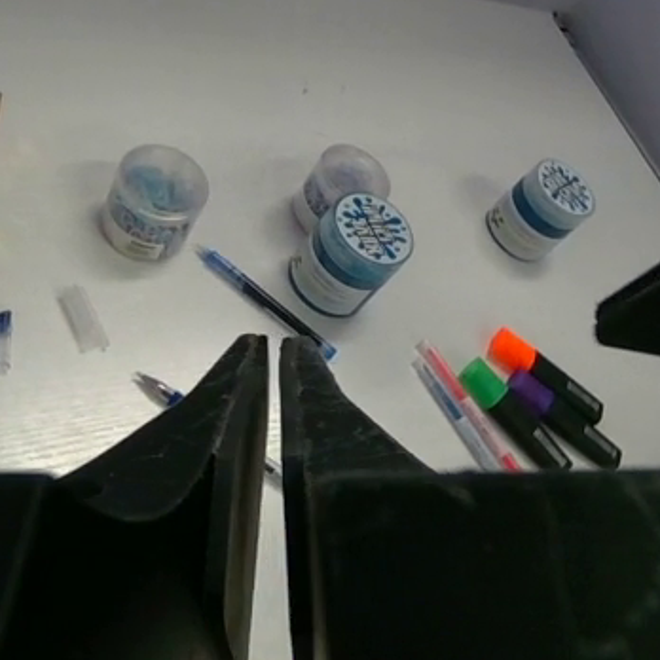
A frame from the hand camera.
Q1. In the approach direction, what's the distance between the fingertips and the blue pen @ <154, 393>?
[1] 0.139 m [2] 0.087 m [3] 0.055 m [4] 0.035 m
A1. 1

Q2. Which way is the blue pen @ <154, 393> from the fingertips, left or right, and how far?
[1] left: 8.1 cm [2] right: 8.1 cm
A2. 1

